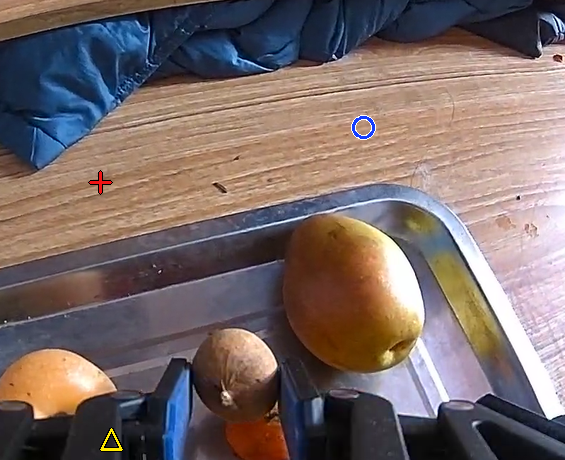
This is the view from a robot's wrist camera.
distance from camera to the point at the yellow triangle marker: 0.078 m
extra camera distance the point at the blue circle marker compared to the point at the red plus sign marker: 0.044 m
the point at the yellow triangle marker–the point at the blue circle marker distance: 0.251 m
